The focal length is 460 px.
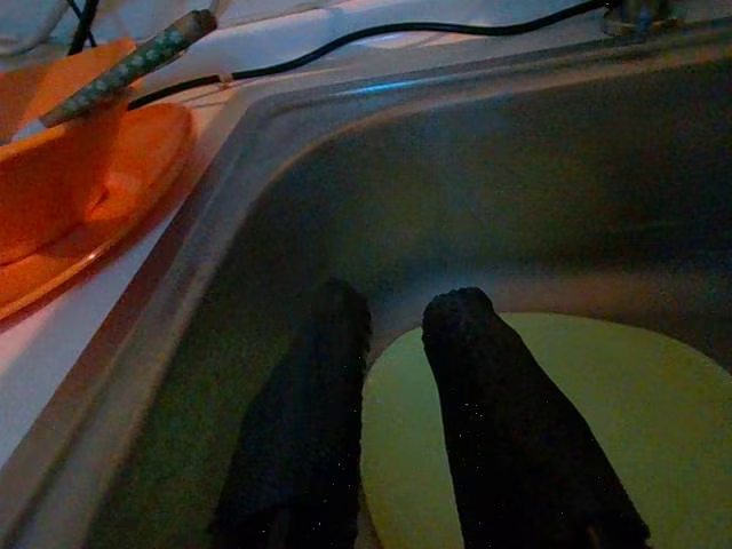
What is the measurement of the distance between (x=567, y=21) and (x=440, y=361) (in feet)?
0.983

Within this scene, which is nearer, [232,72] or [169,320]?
[169,320]

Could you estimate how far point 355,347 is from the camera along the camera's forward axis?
0.264 ft

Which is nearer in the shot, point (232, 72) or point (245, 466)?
point (245, 466)

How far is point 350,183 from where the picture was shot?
0.274m

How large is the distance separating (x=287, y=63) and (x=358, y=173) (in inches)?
5.34

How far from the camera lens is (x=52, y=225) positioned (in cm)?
21.6

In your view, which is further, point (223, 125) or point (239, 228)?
point (223, 125)

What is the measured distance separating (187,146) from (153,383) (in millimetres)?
148

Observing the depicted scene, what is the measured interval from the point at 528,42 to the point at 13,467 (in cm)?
32.9

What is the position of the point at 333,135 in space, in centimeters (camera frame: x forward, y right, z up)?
(26.6, -1.9, 7.8)

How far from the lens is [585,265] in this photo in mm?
324

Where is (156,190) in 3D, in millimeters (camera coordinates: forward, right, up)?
(228, -106, 40)

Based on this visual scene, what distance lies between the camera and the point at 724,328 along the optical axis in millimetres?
288

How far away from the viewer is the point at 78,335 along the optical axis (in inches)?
6.83

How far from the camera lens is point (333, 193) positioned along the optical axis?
0.269 meters

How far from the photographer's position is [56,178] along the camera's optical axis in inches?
7.68

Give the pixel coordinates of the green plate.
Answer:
[646, 418]
